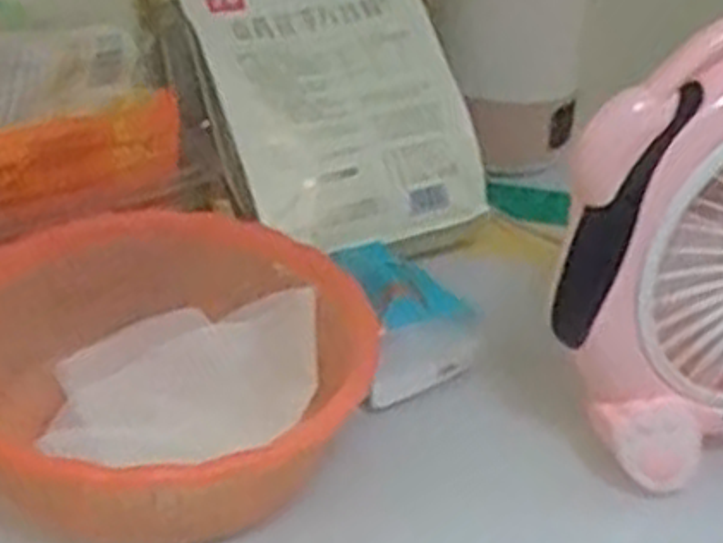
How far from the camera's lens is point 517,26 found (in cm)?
107.7

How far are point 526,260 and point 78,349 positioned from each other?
36.4cm

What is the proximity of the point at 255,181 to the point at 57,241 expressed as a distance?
0.153 m

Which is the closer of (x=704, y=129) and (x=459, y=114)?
(x=704, y=129)

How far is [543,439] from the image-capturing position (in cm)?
77.3

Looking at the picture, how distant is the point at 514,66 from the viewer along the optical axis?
1.114 m

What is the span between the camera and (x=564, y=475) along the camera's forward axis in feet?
2.548

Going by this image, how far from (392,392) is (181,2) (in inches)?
12.52

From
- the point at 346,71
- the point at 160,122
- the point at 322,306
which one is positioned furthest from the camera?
the point at 346,71

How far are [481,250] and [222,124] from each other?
0.740 feet

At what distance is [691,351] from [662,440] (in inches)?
2.14

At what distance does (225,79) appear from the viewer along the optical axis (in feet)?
2.723

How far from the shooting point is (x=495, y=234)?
2.996 ft

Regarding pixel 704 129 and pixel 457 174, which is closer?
pixel 704 129

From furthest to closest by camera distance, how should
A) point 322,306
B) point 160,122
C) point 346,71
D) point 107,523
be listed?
1. point 346,71
2. point 160,122
3. point 322,306
4. point 107,523

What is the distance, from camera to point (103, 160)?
0.773 m

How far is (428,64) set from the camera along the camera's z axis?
88.7 centimetres

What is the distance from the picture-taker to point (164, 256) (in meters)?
0.763

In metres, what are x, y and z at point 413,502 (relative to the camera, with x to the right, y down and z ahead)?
(0.034, 0.151, 0.771)

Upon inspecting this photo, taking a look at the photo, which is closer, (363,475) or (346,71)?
(363,475)

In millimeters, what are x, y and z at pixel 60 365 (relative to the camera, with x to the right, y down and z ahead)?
(-189, 59, 746)

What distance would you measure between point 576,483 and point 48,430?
0.338 metres

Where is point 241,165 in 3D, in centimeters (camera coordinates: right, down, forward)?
(-8.5, -7.5, 83.8)
